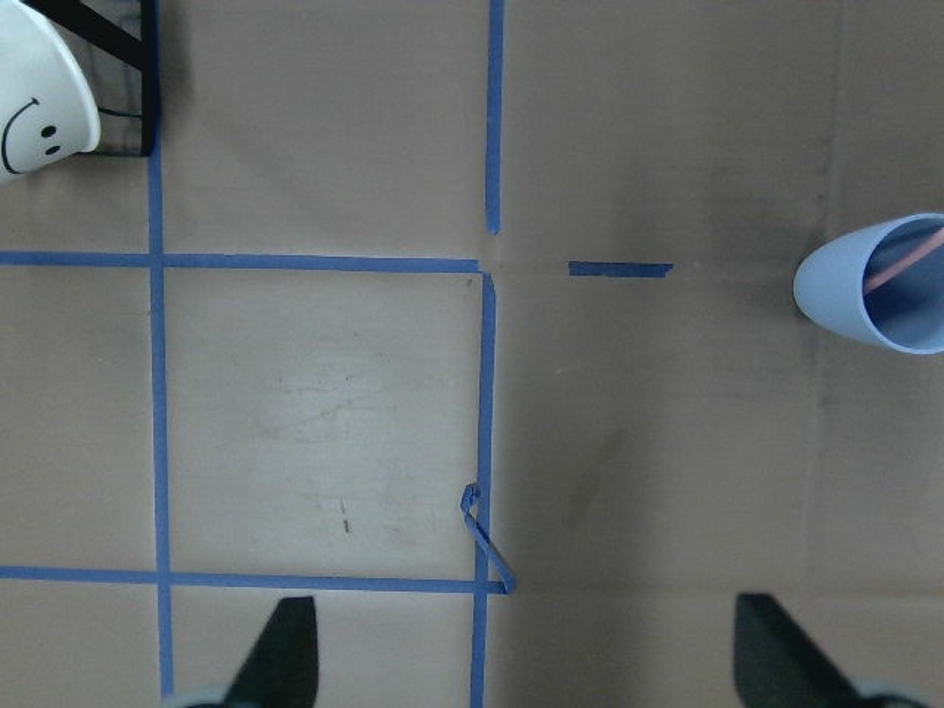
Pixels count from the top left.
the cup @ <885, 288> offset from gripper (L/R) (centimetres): 26.9 to the right
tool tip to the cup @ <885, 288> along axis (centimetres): 31.5
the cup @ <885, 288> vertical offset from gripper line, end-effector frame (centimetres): 7.1 up
